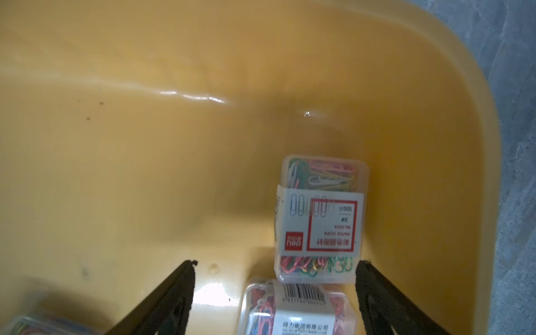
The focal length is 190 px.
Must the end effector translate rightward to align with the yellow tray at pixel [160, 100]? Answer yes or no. no
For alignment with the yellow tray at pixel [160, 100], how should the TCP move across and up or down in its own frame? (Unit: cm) You'd move 7.2 cm to the left and 6.9 cm up.
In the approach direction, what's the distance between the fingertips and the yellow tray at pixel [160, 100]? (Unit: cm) Close to 6.0 cm.
